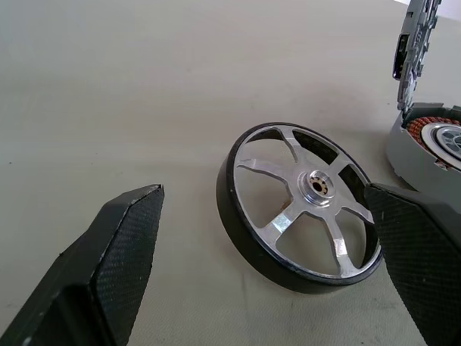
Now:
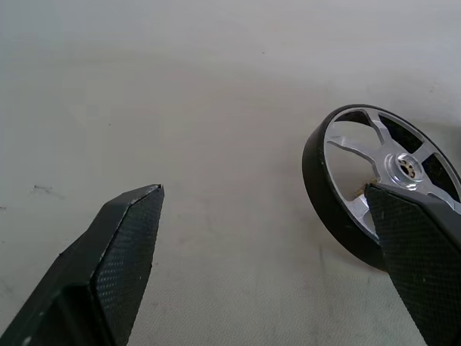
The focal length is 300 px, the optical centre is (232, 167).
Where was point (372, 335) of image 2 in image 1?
out of view
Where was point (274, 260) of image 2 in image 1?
[192, 297]
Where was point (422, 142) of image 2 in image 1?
[337, 154]
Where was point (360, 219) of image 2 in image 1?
[273, 245]
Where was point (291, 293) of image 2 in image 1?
[211, 332]
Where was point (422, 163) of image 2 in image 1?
[339, 174]
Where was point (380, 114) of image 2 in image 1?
[294, 130]
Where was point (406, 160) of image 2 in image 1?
[319, 177]
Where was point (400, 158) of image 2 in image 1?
[312, 175]
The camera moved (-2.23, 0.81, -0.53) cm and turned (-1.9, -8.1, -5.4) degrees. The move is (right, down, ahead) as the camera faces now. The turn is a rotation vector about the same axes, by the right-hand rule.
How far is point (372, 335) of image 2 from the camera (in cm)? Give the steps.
Same point in image 1: out of view, so can't triangulate
Depth ≈ 11.6 cm
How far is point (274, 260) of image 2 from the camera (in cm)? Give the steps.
Same point in image 1: (192, 297)
Lens distortion: small
Without the rotation = (192, 297) rotated by (1.9, 8.1, 5.4) degrees = (224, 282)
Disparity in x = 224 − 274 = -50 px
Pixels from centre = 224 − 232 = -8 px
Depth = (focal length × move right − pixels from centre × move ahead) ÷ disparity = (300 × (-2.23) − (-8) × (-0.53)) ÷ (-50) = (-669 − 4.24) ÷ (-50) = -673.24 ÷ (-50) = 13.5 cm
